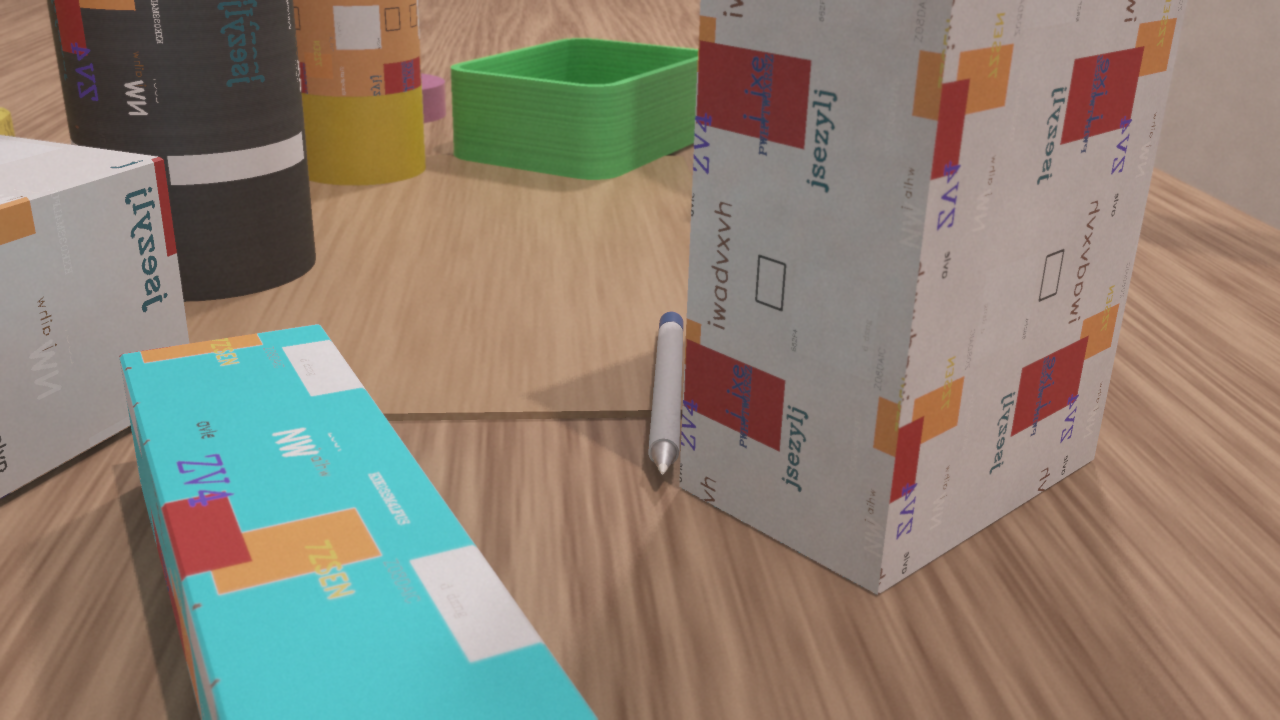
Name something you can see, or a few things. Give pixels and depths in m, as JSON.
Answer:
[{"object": "tray", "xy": [574, 112], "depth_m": 0.537}]

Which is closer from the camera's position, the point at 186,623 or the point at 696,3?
the point at 186,623

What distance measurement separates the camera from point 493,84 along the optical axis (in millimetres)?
552

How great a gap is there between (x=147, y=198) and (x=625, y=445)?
0.138m

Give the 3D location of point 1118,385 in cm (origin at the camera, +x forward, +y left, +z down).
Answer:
(35.3, -14.4, 0.8)

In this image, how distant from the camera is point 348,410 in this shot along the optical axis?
246mm

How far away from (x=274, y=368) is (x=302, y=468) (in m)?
0.049

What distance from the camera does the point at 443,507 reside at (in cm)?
21.1

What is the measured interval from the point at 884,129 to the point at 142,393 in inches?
6.45

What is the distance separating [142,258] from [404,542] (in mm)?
145

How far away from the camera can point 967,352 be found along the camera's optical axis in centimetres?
24.2

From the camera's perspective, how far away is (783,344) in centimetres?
25.0

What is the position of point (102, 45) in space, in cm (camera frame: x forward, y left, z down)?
(35.8, 16.5, -9.6)

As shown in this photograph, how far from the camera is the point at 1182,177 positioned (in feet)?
10.178

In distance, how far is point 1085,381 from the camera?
28.8cm

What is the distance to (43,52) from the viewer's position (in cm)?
84.4

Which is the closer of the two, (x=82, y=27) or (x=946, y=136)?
(x=946, y=136)

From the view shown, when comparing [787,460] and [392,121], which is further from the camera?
[392,121]
